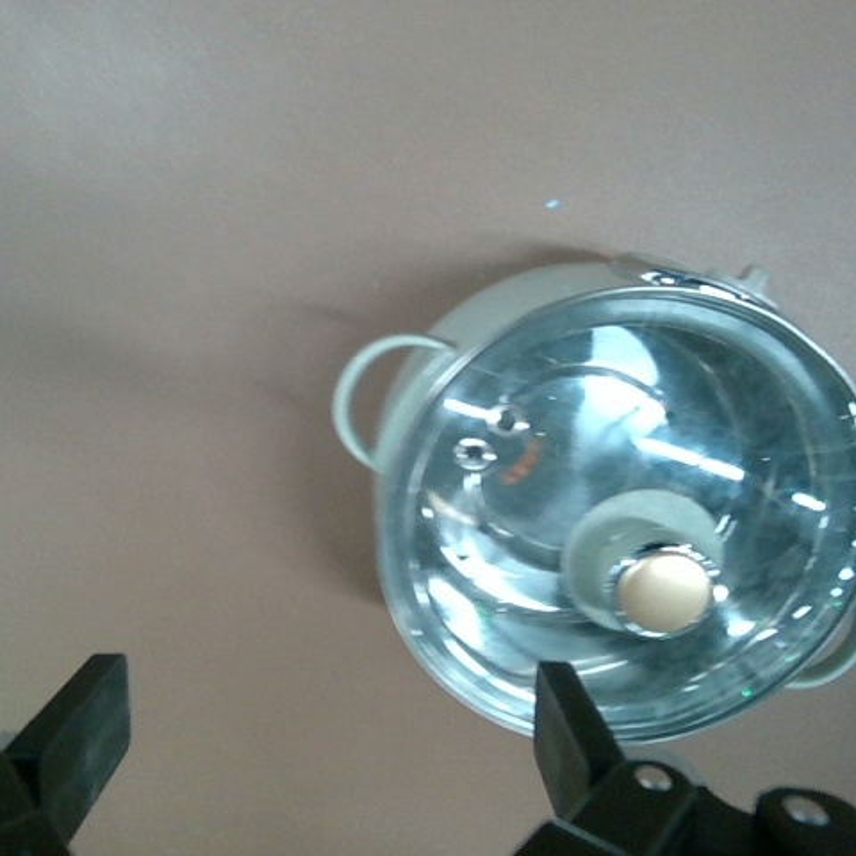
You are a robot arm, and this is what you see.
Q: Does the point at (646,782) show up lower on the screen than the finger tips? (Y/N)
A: Y.
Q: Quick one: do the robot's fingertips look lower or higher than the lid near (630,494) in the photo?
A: In the photo, the robot's fingertips appear lower than the lid near (630,494).
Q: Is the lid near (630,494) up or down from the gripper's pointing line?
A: To aim directly at the lid near (630,494), the end effector must shift, in its own frame, up.
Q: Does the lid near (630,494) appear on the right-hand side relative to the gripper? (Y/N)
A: Y.
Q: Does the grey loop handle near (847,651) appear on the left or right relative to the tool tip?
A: Right.
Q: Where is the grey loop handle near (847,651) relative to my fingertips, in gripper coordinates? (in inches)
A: Move the gripper 10.3 inches to the right, 2.8 inches down and 7.8 inches forward.
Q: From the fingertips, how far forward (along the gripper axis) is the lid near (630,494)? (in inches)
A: 5.4 inches or so.
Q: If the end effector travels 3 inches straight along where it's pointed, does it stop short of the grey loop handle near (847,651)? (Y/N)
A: Y.
